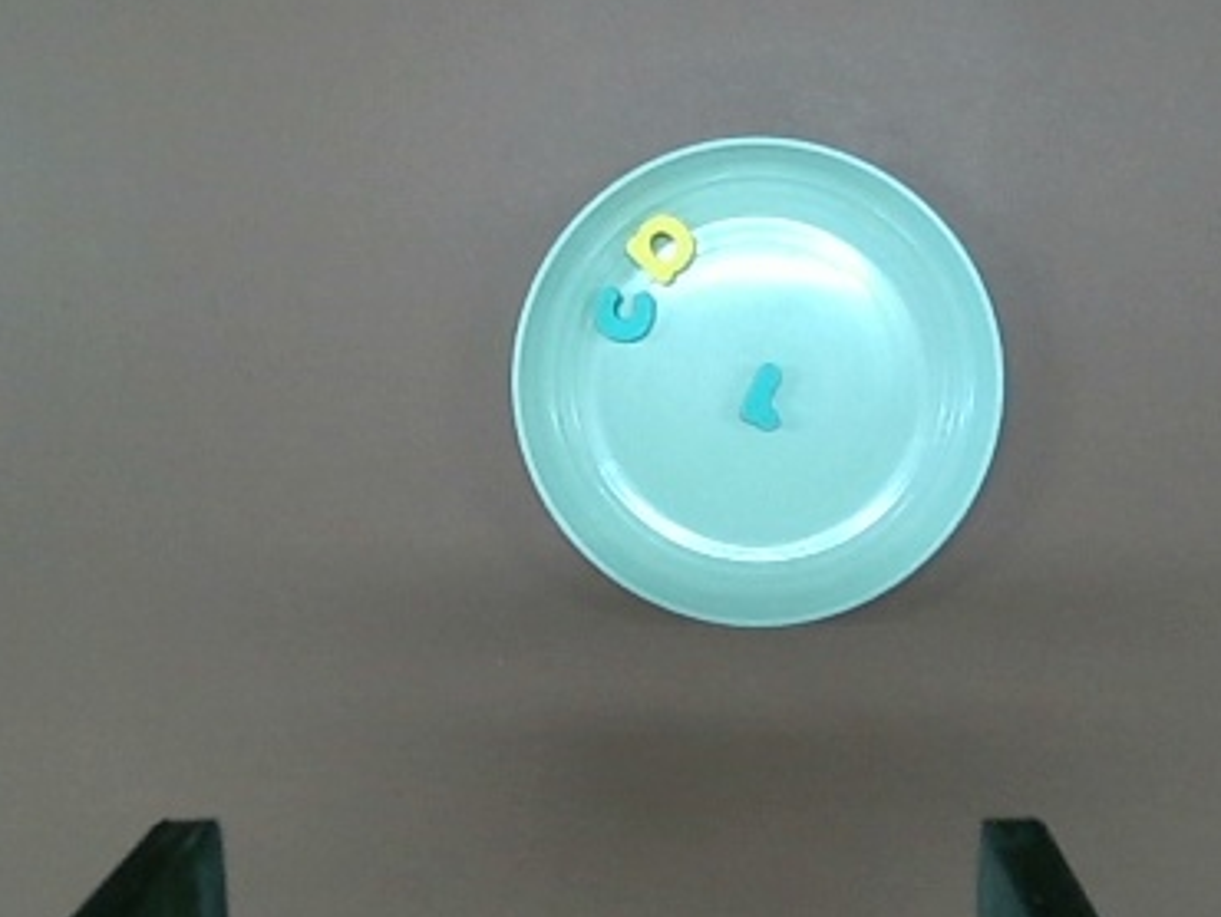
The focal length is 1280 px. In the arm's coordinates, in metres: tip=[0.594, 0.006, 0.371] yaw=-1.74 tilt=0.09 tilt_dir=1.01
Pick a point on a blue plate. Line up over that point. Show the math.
Blue plate: at (760, 456)
Spot straight below the gripper: (742, 464)
Gap right in the image: about 0.008 m
Gap up in the image: about 0.002 m
Image right, in the arm's axes = (cos(yaw), sin(yaw)) = (cos(-1.74), sin(-1.74)) = (-0.168, -0.986)
Image up, in the arm's axes = (-sin(yaw), cos(yaw)) = (0.986, -0.168)
Move = gap right * image right + gap up * image up = 0.008 * (-0.168, -0.986) + 0.002 * (0.986, -0.168) = (0.001, -0.008) m
New position = tip + move = (0.594, 0.006) + (0.001, -0.008) = (0.595, -0.002) m
Length of the move = sqrt(0.001^2 + (-0.008)^2) = 0.008 m
Lined up before the move (within 0.02 m)? 0.008 < 0.02, so yes
